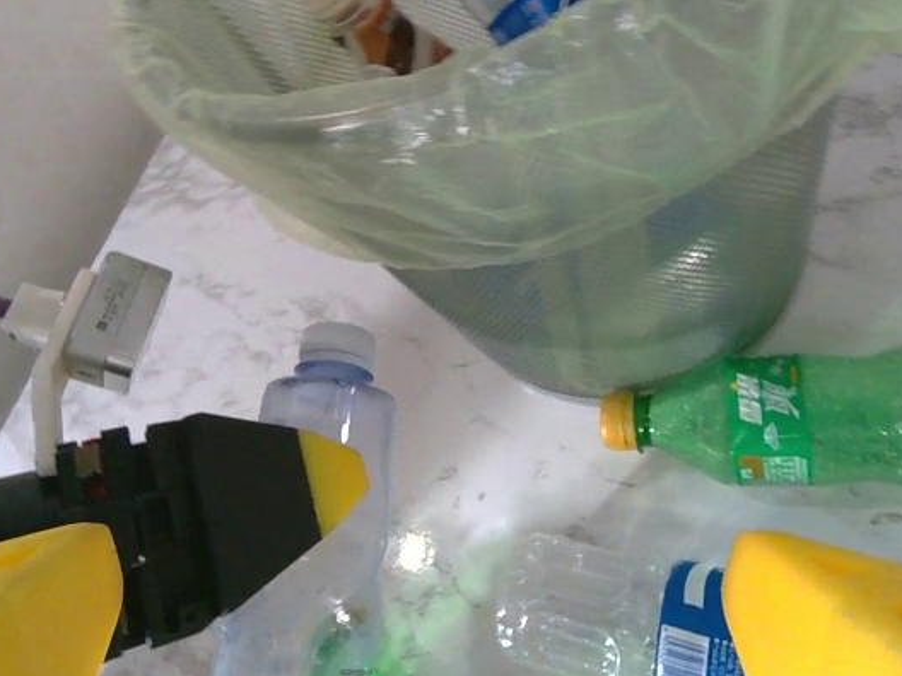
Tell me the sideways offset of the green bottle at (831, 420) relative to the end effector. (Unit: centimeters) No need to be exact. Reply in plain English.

That's 17 cm right.

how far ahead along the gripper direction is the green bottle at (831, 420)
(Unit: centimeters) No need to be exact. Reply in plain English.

About 17 cm, forward only.

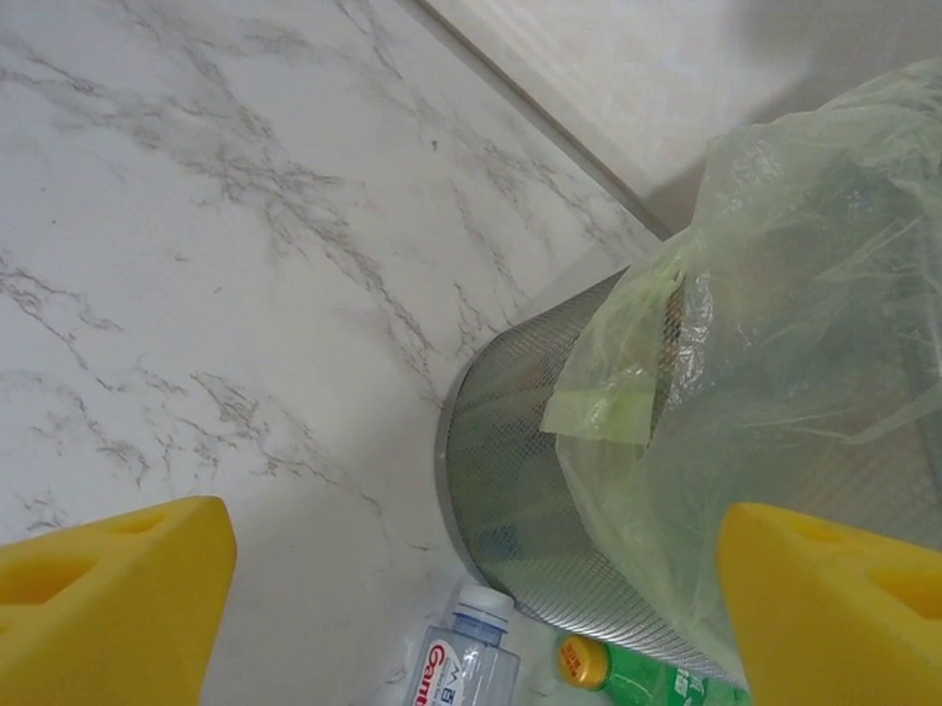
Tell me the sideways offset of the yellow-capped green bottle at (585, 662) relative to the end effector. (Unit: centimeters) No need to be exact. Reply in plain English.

That's 7 cm right.

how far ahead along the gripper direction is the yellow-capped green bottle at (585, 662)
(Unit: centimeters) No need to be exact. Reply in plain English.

About 14 cm, forward only.

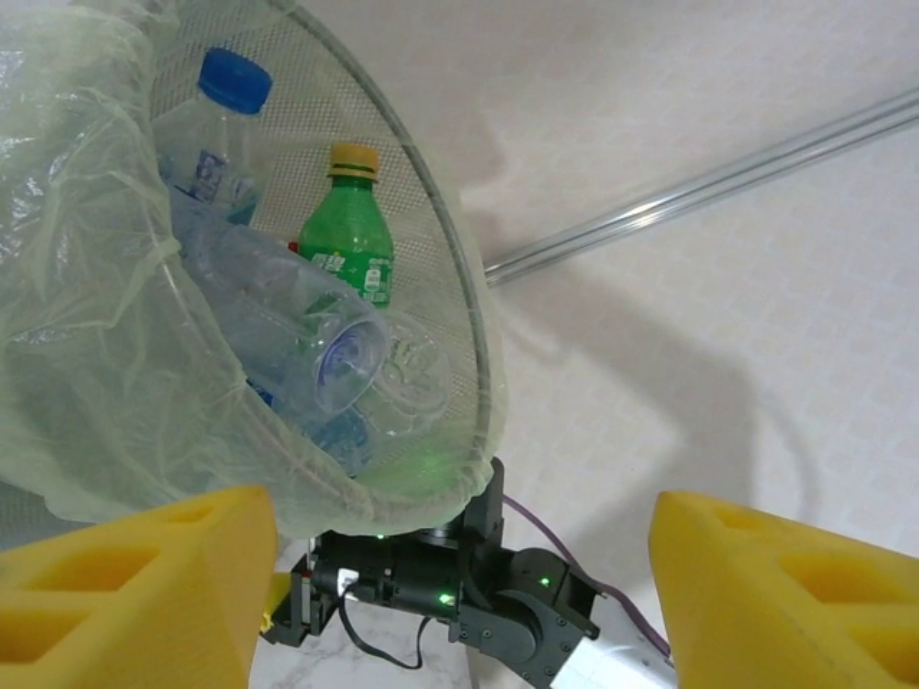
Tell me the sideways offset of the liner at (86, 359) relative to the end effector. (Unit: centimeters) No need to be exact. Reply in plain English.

That's 11 cm left.

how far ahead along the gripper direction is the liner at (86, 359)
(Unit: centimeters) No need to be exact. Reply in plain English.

About 7 cm, forward only.

